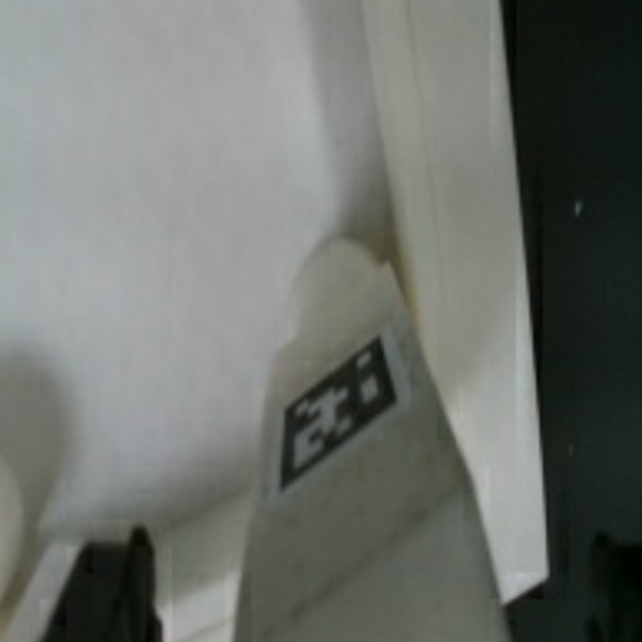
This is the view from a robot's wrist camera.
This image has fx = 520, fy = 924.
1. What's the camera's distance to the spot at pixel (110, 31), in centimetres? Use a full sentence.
The camera is separated from the spot at pixel (110, 31) by 13.8 centimetres.
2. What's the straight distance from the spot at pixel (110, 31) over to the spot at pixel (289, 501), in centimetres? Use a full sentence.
The distance of the spot at pixel (110, 31) from the spot at pixel (289, 501) is about 9.5 centimetres.
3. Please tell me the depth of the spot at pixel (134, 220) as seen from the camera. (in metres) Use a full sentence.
The distance from the camera to the spot at pixel (134, 220) is 0.146 metres.
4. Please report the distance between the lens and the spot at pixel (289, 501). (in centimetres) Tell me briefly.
The spot at pixel (289, 501) sits 8.3 centimetres from the camera.
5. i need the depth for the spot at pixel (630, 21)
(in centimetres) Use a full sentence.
The range from the camera to the spot at pixel (630, 21) is 14.7 centimetres.
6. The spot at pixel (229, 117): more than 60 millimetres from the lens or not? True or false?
true
